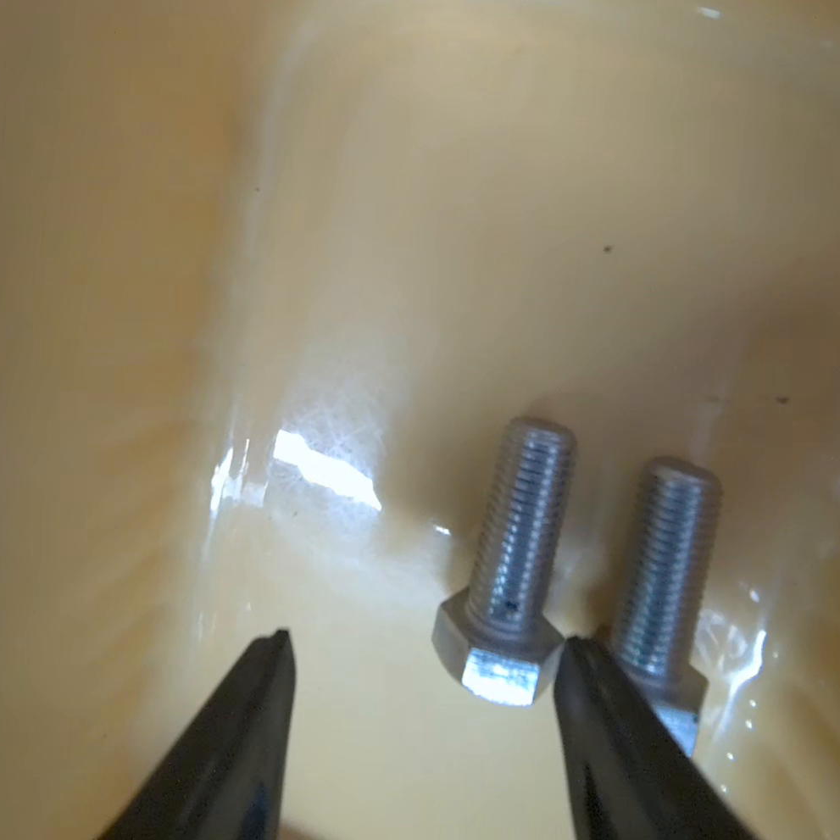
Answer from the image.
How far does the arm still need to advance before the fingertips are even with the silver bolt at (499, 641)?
1.5 cm.
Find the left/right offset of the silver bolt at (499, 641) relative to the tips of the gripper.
Right: 1.5 cm.
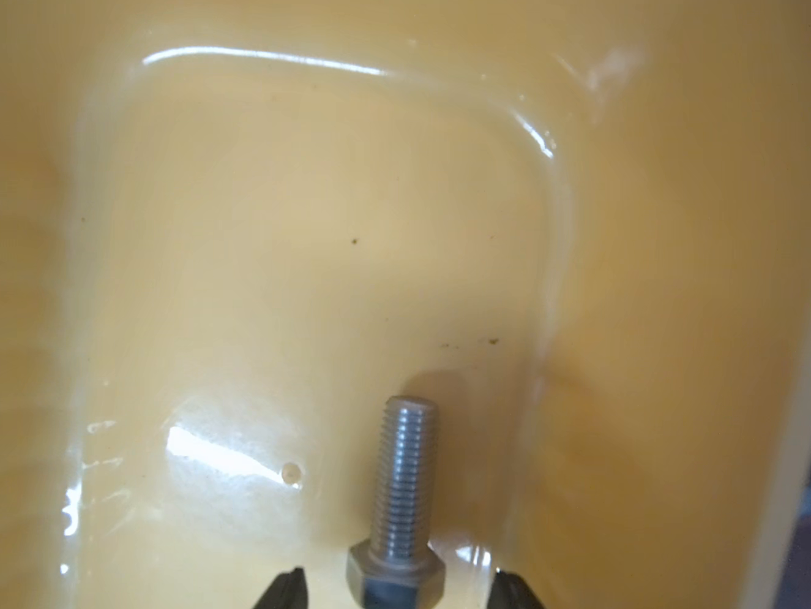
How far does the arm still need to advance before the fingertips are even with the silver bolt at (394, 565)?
0.9 cm.
